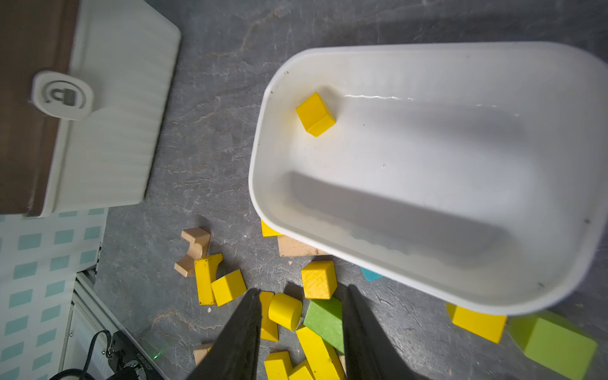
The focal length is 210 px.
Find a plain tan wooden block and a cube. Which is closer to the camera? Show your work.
Plain tan wooden block: at (292, 248), depth ~ 25.5 cm
Cube: at (319, 281), depth ~ 22.5 cm
Depths: 22.5 < 25.5
Closer to the camera: cube
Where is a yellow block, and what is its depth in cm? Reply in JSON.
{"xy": [484, 325], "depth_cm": 16.7}
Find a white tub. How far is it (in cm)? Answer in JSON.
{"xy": [450, 186], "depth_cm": 20.0}
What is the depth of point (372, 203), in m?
0.229
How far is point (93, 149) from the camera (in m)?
0.310
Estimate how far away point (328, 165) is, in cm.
25.3
